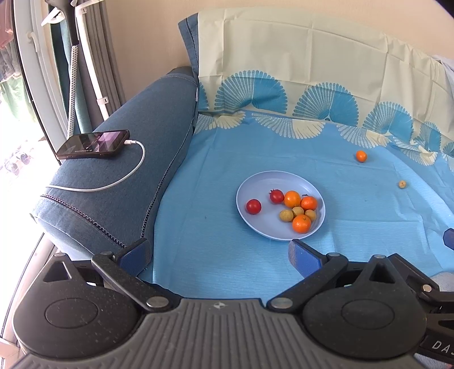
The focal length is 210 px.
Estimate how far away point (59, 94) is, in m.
0.684
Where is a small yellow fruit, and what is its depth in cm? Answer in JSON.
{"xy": [286, 215], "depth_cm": 40.7}
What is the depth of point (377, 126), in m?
0.646
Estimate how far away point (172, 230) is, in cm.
39.3
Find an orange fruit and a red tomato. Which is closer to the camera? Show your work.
Orange fruit: at (301, 222), depth ≈ 38.5 cm
Red tomato: at (252, 205), depth ≈ 42.5 cm
Comparison: 38.5 < 42.5
Closer: orange fruit
